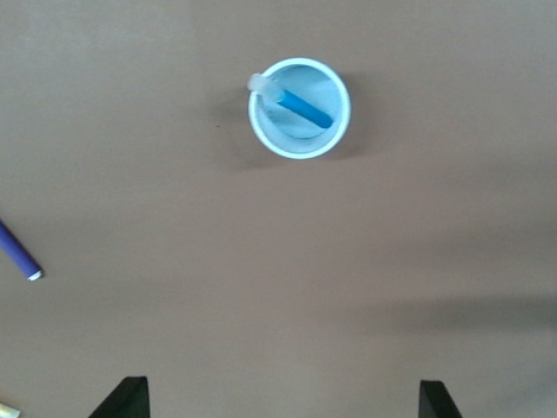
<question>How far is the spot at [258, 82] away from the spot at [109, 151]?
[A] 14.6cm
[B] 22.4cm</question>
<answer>[B]</answer>
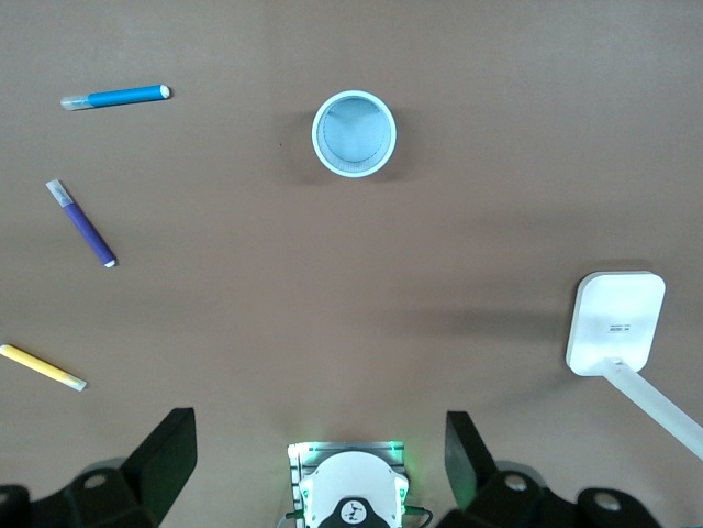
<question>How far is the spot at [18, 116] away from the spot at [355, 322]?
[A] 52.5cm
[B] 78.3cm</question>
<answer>[A]</answer>
